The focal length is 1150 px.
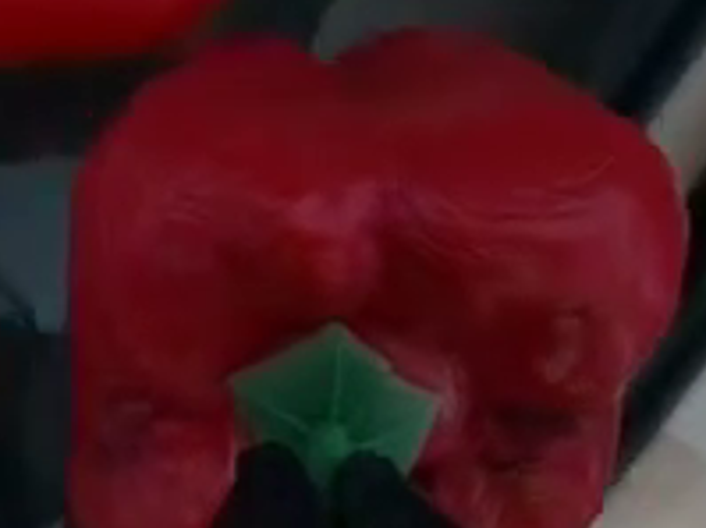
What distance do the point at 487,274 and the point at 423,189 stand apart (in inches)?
0.43

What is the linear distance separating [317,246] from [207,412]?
2.1 cm

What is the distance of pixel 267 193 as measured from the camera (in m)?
0.115

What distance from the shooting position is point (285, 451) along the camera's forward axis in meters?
0.107

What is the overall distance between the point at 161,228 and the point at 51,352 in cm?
11.7

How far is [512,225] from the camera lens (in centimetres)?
12.1

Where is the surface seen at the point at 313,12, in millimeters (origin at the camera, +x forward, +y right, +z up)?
(225, -8, 48)

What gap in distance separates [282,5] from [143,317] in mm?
117

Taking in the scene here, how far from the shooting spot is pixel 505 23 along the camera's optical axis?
0.240m

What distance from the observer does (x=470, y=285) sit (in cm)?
12.1

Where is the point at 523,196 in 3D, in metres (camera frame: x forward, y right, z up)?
(0.123, 0.017, 0.007)

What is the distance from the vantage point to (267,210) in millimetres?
115

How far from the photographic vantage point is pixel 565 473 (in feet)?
0.429

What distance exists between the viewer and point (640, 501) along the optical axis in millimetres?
305

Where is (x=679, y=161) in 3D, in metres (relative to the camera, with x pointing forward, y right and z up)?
(0.271, 0.072, 0.023)

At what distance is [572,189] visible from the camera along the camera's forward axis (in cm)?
12.5
